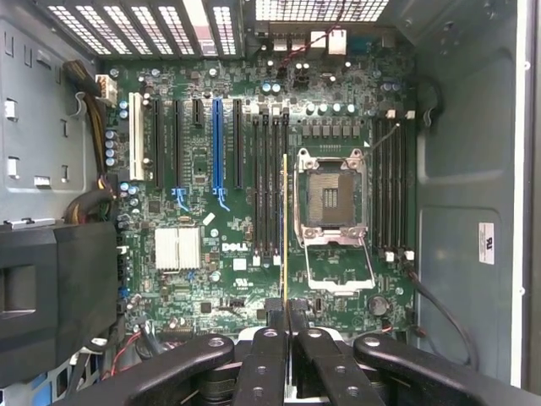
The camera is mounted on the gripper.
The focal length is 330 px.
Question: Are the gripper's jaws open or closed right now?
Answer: They look closed

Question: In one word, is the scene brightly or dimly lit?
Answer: Brightly

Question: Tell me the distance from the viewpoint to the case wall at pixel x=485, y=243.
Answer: About 0.247 meters.

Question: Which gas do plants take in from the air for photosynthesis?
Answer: Carbon dioxide

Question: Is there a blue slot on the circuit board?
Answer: Yes, there is a long blue slot among the darker ones.

